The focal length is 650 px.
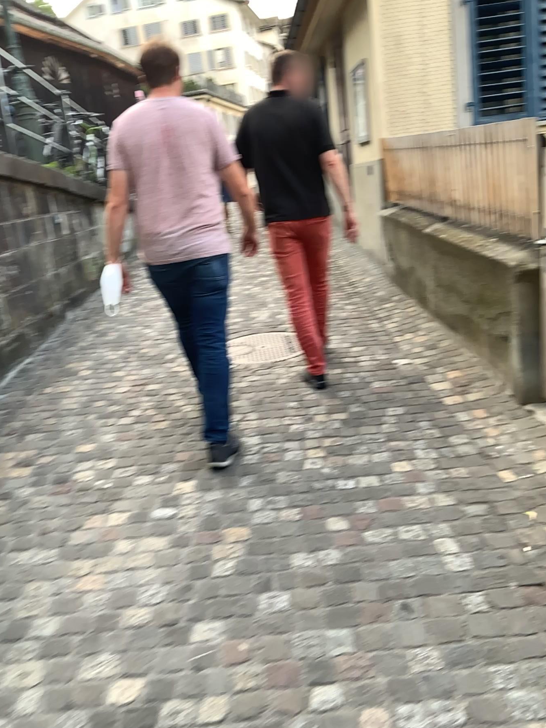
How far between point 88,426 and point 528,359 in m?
2.31

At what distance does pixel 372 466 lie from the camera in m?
2.87

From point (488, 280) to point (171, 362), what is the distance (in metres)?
2.14

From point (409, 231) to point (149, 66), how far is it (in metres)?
2.65

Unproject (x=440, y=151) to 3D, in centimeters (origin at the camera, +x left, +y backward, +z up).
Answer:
(-106, -413, 135)

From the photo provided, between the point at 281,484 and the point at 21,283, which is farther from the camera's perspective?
the point at 21,283

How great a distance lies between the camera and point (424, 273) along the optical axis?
4662 millimetres

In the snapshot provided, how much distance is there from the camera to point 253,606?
208 cm

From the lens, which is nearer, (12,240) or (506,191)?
(506,191)

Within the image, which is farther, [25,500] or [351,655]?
[25,500]

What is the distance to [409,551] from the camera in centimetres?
227

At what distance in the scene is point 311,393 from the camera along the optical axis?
12.2 ft

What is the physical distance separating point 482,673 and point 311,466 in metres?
1.29

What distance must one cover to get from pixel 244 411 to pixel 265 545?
4.07 feet

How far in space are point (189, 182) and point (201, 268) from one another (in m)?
0.37

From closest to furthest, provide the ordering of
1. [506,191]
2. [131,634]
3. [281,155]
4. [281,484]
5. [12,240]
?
[131,634], [281,484], [506,191], [281,155], [12,240]

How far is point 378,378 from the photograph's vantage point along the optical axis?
12.6 ft

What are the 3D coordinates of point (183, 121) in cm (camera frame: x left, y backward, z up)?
(38, -275, 102)

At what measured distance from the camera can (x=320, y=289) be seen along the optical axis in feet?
12.5

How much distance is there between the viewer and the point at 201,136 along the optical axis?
2768mm

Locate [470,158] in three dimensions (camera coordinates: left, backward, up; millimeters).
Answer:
(-1102, -3626, 1149)

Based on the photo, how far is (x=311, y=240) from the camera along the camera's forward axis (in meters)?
3.67

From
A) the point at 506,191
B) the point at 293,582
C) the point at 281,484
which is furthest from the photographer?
the point at 506,191
